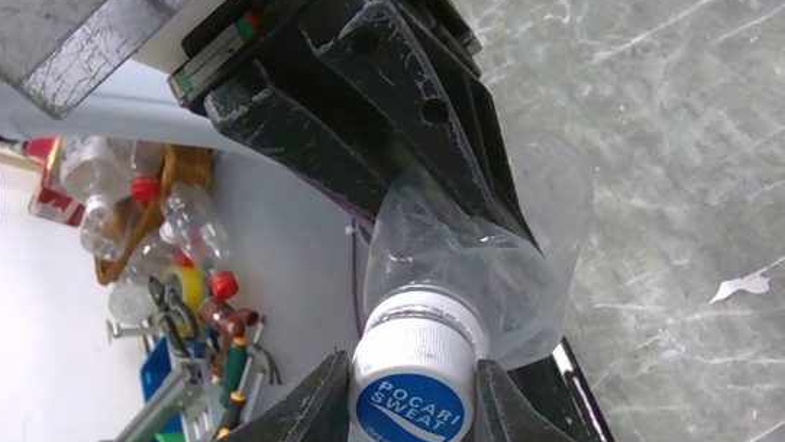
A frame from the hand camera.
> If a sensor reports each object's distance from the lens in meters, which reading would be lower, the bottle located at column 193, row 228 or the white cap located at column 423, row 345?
the white cap
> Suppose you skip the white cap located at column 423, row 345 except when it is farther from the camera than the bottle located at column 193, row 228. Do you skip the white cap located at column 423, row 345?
yes
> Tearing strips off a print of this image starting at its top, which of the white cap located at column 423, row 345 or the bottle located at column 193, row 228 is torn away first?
the bottle
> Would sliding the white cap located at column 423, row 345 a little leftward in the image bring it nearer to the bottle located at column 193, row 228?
yes
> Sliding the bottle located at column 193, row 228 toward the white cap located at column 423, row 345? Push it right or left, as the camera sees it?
right
